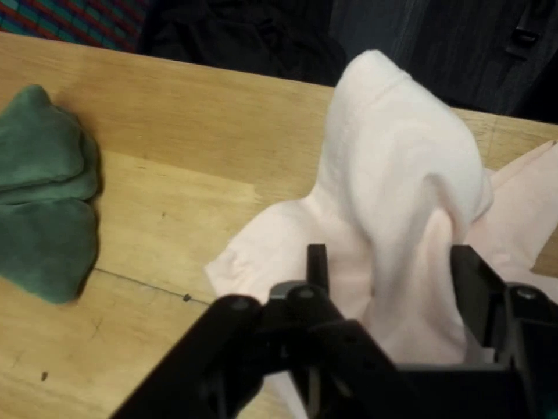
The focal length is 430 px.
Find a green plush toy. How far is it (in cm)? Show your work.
Position in the image: (22, 166)
Edge pixels: (14, 283), (26, 87)
Span in the image = sqrt((26 - 14)^2 + (283 - 87)^2) = 196 px
Real span: about 11.8 cm
Depth = focal length * real span / span in the image = 430 * 11.8 / 196 = 25.9 cm
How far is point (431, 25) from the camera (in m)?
1.103
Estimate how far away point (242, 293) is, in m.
0.187
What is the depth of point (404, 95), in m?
0.178
